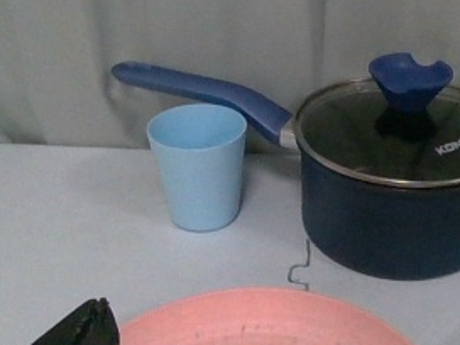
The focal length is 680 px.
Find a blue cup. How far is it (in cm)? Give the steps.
Location: (193, 188)
Edge pixels: (197, 104), (197, 230)
Apparent size = 230 - 104 = 126 px
Physical size ≈ 10.4 cm
Depth = focal length · physical size / apparent size = 680 · 10.4 / 126 = 56.1 cm
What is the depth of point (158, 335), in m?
0.426
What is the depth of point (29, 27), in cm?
57.3
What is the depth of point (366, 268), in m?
0.508
